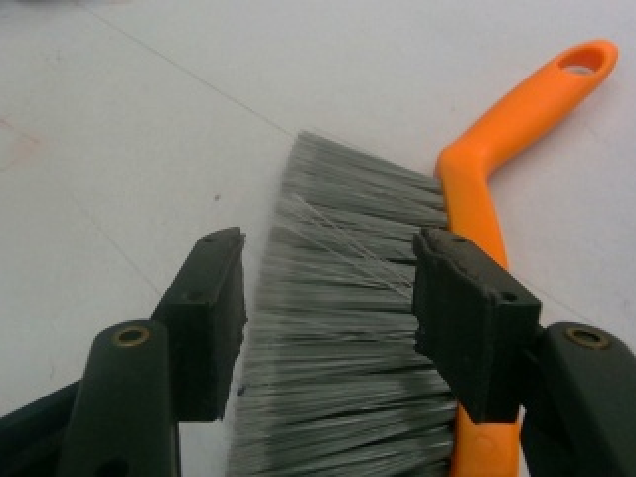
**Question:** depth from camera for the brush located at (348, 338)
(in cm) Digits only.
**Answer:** 14.9

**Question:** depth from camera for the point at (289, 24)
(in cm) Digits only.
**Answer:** 25.9

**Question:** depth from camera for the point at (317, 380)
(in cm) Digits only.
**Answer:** 14.1

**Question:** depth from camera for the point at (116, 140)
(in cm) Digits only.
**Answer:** 21.0

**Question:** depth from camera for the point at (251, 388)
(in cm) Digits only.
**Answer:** 14.1

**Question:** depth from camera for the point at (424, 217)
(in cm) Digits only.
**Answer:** 17.1

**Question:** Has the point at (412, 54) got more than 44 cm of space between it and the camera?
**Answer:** nope

